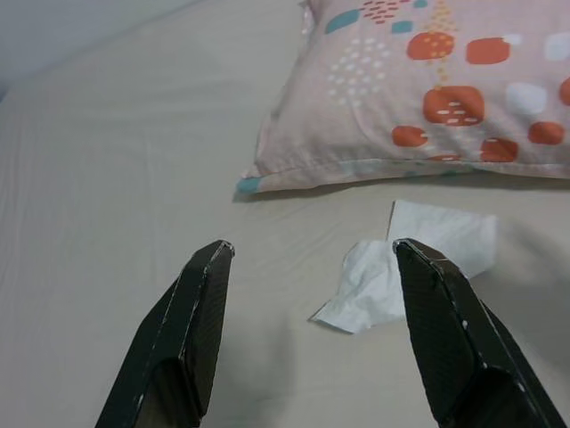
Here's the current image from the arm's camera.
Is pixel [457, 174] nearer to the camera than pixel [517, 347], or the other way round? Tell me briefly. -> Pixel [517, 347] is in front.
Say the depth of pixel [208, 294]. A rough figure will do. Tell me briefly. -> About 0.08 m from the camera.
What's the depth to pixel [505, 120]? A rough figure will do. Tell me briefly. -> The camera is 0.28 m from pixel [505, 120].
I'd like to know the distance between pixel [505, 120] and pixel [517, 347]. A rough figure will do. Tell me briefly. -> ~0.27 m
